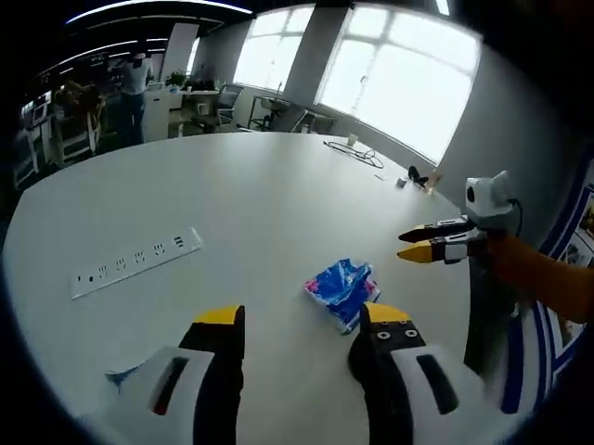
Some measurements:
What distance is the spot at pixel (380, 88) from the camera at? Roughly 68.4in
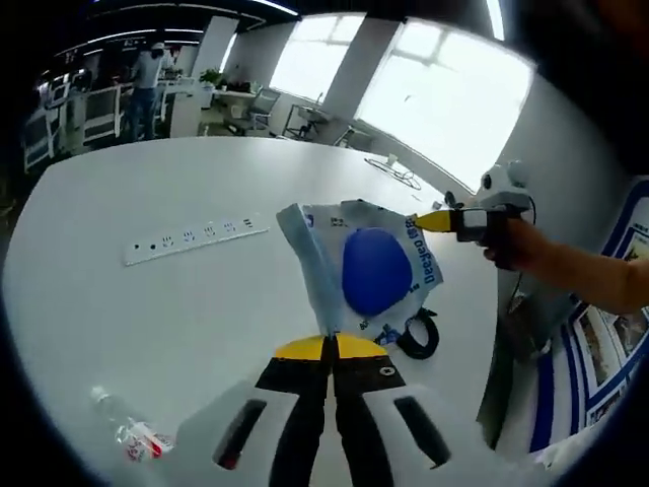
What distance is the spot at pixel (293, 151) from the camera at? Roughly 34.5in
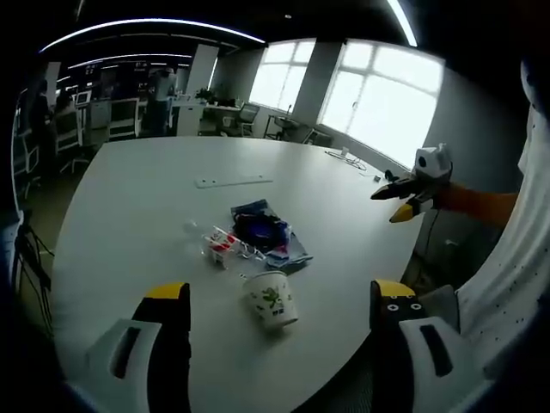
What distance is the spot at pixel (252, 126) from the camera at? Roughly 119.6in
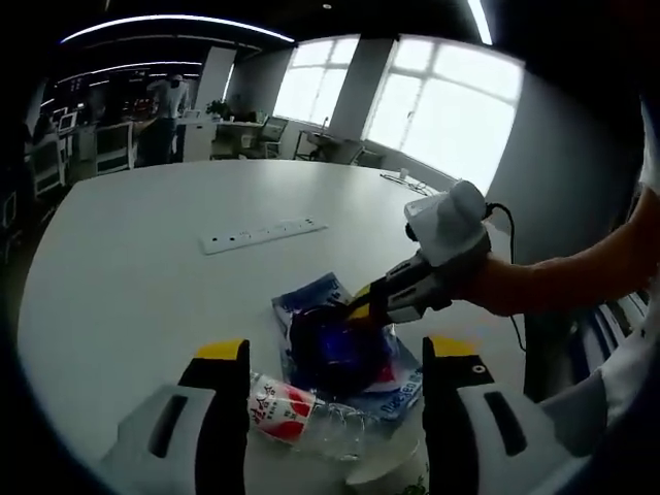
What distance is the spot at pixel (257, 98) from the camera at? Roughly 158.7in
